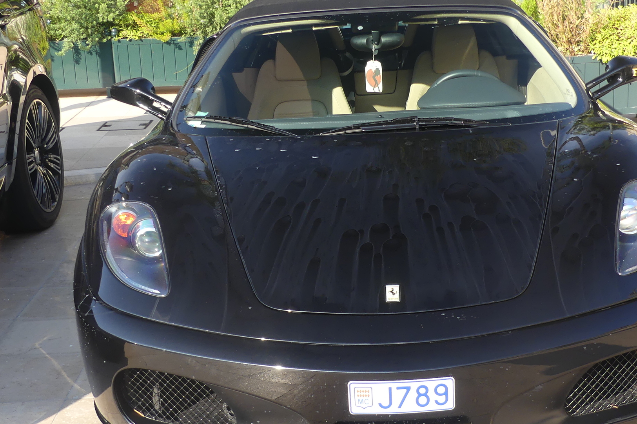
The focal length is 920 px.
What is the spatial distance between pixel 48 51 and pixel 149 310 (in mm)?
3832

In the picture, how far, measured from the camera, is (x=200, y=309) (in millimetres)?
2569

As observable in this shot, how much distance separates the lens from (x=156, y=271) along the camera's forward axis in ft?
8.97

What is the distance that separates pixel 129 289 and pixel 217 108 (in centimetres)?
114

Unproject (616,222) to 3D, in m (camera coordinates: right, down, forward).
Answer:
(0.89, 0.03, 2.71)

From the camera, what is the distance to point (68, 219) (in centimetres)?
578

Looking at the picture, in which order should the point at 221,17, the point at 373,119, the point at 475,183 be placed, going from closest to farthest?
the point at 475,183, the point at 373,119, the point at 221,17

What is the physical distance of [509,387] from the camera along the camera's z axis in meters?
2.37

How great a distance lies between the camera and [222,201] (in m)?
2.95

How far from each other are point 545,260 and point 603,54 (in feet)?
17.3

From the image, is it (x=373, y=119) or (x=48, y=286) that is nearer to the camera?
(x=373, y=119)

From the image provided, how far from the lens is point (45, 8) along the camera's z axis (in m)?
9.97

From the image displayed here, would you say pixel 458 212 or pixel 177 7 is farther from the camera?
pixel 177 7

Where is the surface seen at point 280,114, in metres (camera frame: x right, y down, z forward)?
(-0.15, -0.39, 3.71)

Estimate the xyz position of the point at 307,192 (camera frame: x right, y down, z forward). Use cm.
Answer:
(-3, -6, 294)

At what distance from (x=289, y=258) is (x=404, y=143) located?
0.76m

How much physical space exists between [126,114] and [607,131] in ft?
21.8

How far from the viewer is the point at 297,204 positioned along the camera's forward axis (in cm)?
289

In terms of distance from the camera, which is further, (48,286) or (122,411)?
(48,286)

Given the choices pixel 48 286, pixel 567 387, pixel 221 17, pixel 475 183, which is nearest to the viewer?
pixel 567 387

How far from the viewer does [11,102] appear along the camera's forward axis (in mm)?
5040

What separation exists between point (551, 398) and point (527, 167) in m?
0.86

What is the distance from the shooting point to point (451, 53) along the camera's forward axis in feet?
12.8
